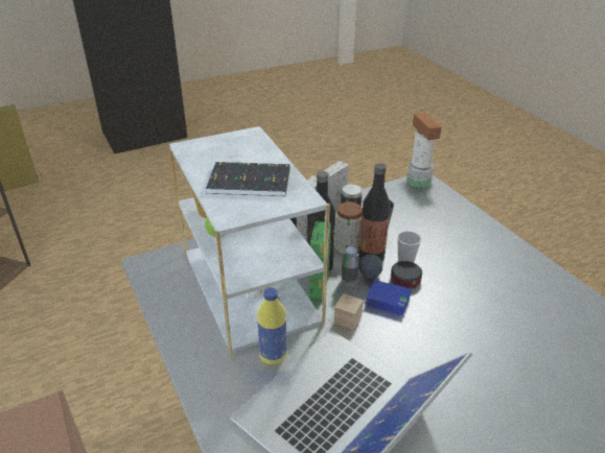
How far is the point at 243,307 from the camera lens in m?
1.46

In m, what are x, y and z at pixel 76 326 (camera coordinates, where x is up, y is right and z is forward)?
(-0.403, -0.911, 2.274)

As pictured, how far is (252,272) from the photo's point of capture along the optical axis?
1.31m

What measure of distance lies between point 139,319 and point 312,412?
4.261 feet

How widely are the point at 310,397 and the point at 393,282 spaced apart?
17.63 inches

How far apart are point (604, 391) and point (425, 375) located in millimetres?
419

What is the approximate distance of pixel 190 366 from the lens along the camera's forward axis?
1318mm

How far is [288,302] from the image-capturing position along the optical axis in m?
1.48

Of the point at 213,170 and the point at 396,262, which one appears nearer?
the point at 213,170

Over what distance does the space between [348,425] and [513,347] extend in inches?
18.58

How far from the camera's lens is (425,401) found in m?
1.03

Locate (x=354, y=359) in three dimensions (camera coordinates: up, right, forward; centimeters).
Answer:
(-31.0, 12.1, 132.3)

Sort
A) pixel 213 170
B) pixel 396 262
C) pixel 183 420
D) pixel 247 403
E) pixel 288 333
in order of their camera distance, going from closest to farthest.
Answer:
pixel 247 403 < pixel 213 170 < pixel 288 333 < pixel 396 262 < pixel 183 420

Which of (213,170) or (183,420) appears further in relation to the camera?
(183,420)

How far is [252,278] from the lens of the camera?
1.29 m

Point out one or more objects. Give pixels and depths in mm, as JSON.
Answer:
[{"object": "ball", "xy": [371, 266], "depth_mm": 1532}, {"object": "block", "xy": [426, 125], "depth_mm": 1821}, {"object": "cube", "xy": [348, 311], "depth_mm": 1392}]

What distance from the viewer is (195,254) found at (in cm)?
164.0

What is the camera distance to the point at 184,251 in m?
1.65
